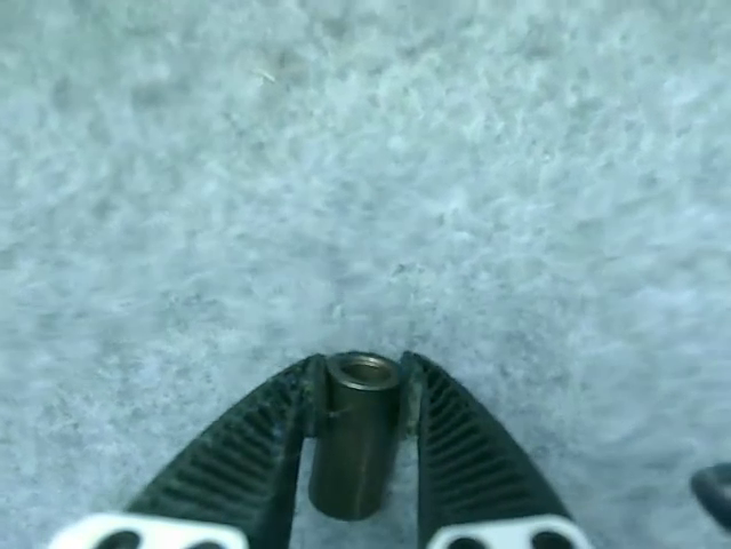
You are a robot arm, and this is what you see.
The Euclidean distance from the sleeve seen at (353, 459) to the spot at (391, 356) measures 0.024 m.
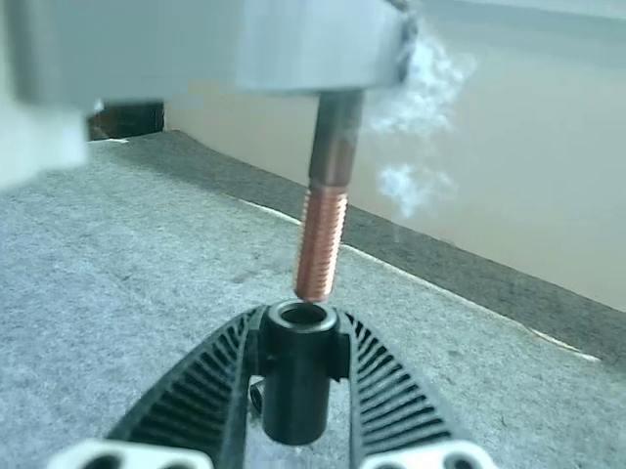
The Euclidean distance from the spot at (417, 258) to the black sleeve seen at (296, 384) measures 0.370 m.
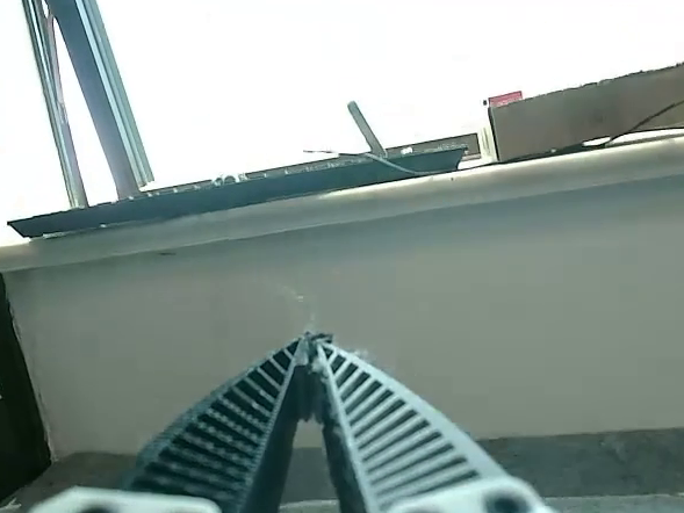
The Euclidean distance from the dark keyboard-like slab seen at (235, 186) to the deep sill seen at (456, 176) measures 0.212 m.
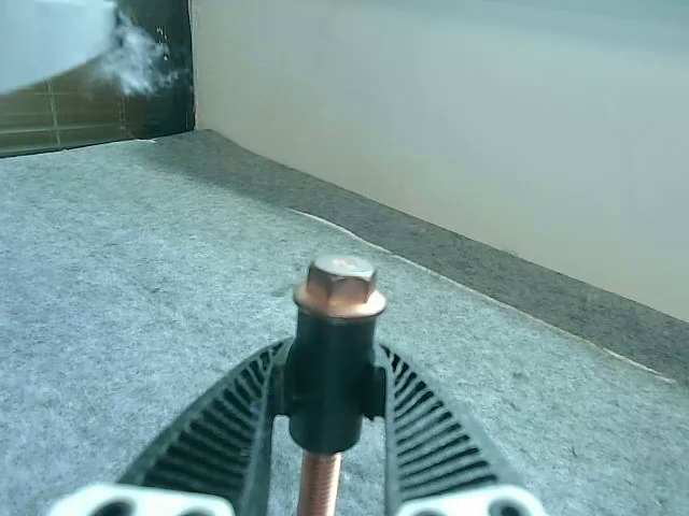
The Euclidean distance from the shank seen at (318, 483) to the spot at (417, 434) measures 0.046 m.
